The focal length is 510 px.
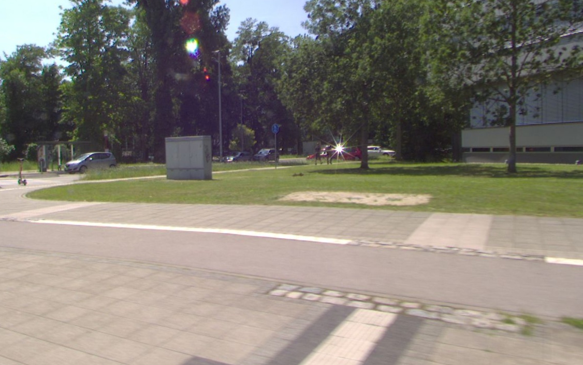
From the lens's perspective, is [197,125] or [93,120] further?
[197,125]

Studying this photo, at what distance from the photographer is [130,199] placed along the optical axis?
11970 millimetres

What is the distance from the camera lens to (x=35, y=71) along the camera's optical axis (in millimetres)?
57306

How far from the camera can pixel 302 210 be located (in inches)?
370

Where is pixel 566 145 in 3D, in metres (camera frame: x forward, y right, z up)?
(28.49, 14.17, 1.89)

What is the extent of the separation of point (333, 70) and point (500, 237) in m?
21.1

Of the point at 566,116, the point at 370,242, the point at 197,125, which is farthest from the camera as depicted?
the point at 197,125

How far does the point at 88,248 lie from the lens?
20.8 ft

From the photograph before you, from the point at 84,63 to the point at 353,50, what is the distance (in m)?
33.7

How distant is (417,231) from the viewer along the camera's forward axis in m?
7.38

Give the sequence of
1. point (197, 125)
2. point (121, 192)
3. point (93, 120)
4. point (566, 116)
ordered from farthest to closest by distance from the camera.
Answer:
point (197, 125) > point (93, 120) > point (566, 116) > point (121, 192)

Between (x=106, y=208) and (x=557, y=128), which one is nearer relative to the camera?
(x=106, y=208)

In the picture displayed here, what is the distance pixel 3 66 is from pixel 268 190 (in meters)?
57.3

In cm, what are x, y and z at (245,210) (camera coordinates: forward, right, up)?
(957, -89, -50)

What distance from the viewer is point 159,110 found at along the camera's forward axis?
55.7 meters

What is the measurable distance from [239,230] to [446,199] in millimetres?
4946

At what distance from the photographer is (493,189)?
12.0m

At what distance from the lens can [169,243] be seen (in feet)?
21.5

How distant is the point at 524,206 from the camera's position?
30.7ft

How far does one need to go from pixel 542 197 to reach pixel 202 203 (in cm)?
675

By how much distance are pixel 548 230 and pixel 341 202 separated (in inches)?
155

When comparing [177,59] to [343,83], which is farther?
[177,59]

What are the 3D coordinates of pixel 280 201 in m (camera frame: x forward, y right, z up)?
(10.73, -0.25, -0.39)
